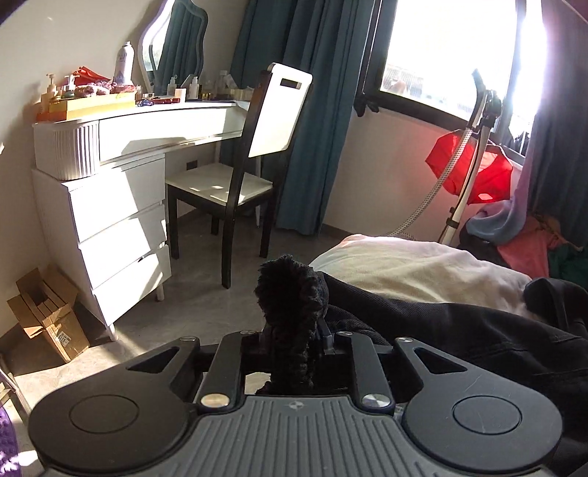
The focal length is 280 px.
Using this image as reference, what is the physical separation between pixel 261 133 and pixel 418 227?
40.71 inches

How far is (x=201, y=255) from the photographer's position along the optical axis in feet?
4.40

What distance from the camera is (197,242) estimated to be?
1.42 m

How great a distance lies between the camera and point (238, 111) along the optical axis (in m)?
1.01

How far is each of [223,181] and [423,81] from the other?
1235mm

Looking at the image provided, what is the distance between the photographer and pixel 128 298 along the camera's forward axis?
2.657 ft

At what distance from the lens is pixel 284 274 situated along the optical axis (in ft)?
0.33

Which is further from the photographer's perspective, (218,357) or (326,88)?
(326,88)

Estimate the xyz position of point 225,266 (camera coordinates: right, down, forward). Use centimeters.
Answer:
(-30.5, 4.6, 113.4)

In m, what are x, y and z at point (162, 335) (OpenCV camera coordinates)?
(-0.502, 0.296, 0.900)

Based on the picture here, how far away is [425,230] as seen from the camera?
144.4 cm

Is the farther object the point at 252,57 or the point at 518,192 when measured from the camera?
the point at 252,57

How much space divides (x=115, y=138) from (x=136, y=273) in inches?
17.83

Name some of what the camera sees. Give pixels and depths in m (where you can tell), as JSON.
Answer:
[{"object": "trousers", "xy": [459, 330], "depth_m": 0.205}, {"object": "white dresser", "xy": [110, 205], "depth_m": 0.623}, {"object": "waistband", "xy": [290, 293], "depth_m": 0.100}, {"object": "cardboard box", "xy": [43, 315]}, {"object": "cream-covered bed", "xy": [404, 264], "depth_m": 0.340}, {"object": "steamer pole", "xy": [474, 154], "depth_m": 0.758}]

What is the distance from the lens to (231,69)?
1326 millimetres

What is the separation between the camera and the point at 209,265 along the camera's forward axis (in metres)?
1.29

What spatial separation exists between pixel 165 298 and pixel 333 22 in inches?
62.63

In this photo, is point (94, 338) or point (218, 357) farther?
point (94, 338)
